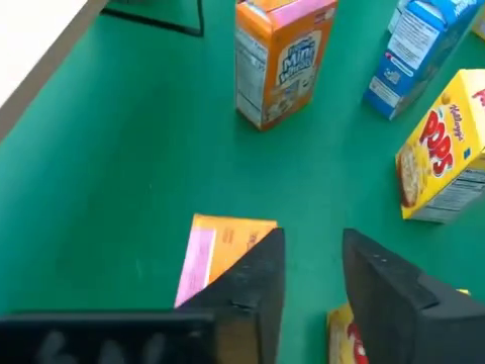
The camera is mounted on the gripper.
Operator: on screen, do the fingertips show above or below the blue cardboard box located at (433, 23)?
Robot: below
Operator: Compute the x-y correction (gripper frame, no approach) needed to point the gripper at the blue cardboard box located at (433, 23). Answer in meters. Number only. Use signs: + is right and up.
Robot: [0.109, 0.088]
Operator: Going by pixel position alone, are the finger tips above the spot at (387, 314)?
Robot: yes
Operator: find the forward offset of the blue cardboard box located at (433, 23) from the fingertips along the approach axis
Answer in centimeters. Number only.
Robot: 19.3
